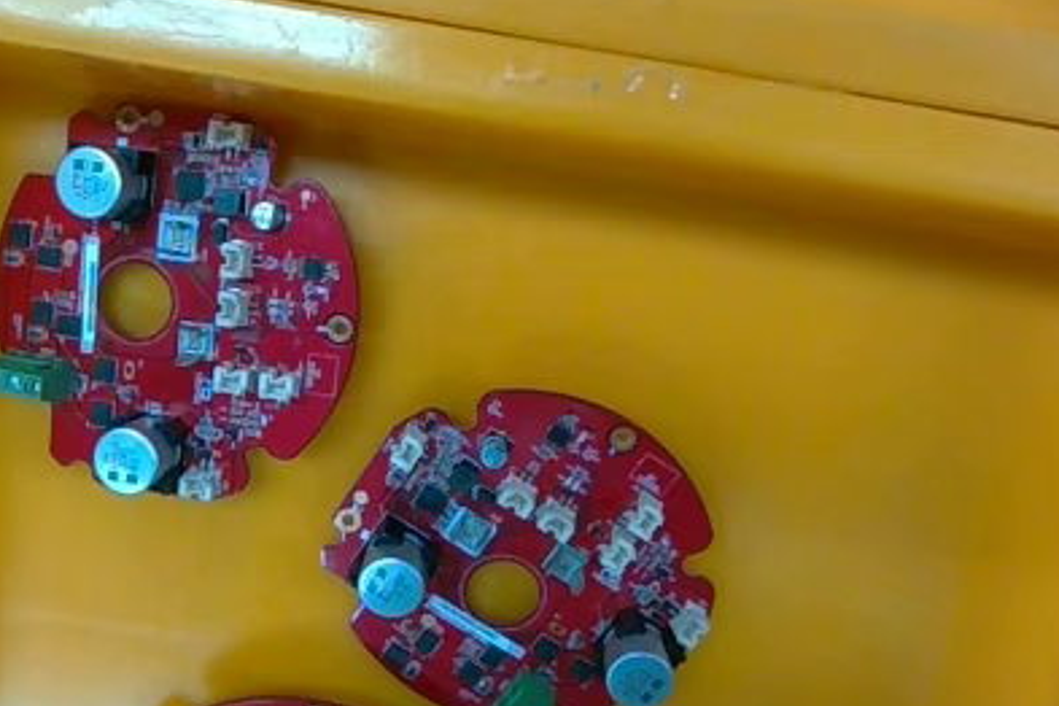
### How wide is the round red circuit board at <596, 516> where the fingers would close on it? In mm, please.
Probably around 88 mm.

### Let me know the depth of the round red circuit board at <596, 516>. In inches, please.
I'd say 10.0 in.

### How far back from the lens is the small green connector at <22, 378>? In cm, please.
It's about 24.7 cm away.

